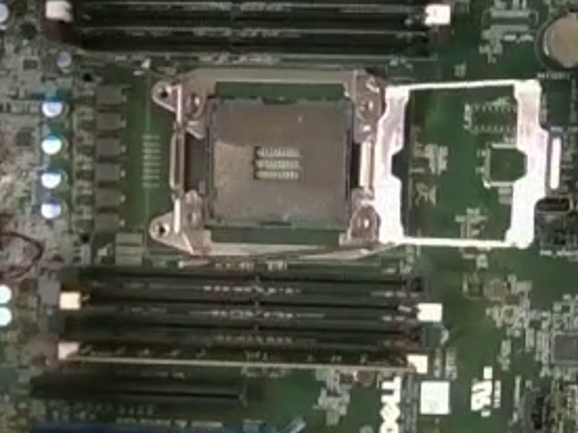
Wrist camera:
Prompt: If I'm looking through this camera, how far away is the point at [132, 415] (cm)?
Response: 34.1 cm

Prompt: If I'm looking through this camera, how far away is the point at [545, 170] (cm)?
Response: 31.4 cm

Prompt: If I'm looking through this camera, how far away is the point at [369, 26] (cm)?
Response: 34.4 cm

